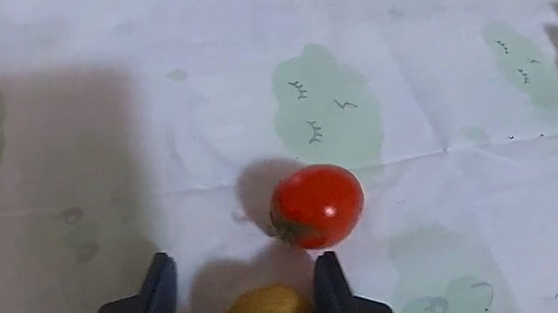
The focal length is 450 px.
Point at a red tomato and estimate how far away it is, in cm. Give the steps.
Location: (315, 207)
Opposite edges: (271, 207), (362, 207)
Size in pixels = 362 - 271 = 91 px
Actual size ≈ 2.7 cm
Depth = focal length · actual size / size in pixels = 450 · 2.7 / 91 = 13.4 cm
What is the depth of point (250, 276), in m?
0.129
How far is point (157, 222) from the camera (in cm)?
13.9
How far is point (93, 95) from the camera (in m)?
0.171
